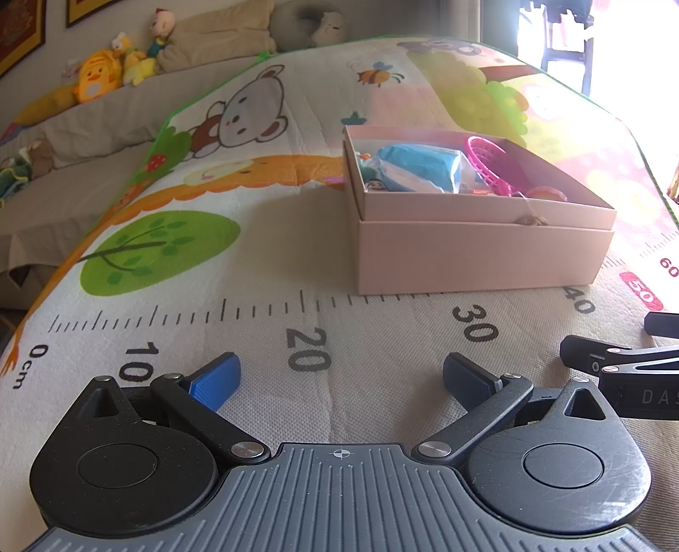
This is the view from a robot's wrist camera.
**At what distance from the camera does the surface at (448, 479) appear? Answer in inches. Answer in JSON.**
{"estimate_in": 2.0}

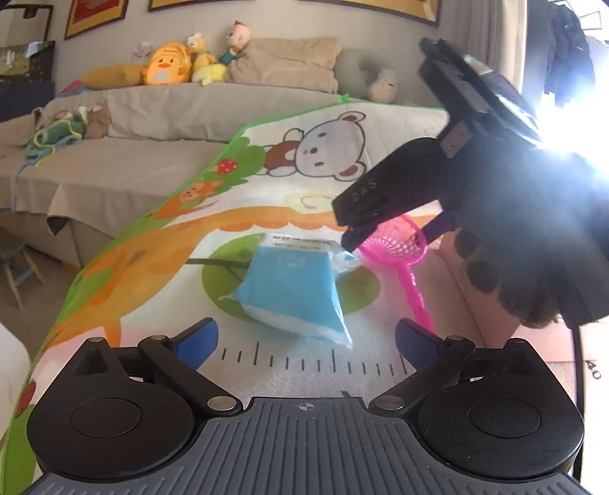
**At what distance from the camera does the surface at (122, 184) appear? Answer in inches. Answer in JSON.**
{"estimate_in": 25.1}

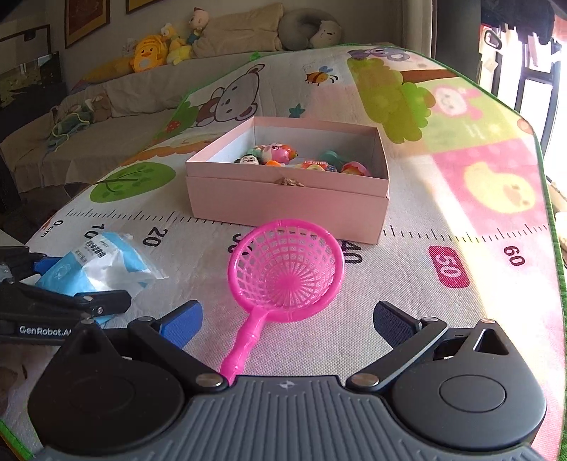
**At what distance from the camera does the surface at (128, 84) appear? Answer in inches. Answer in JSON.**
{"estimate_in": 47.5}

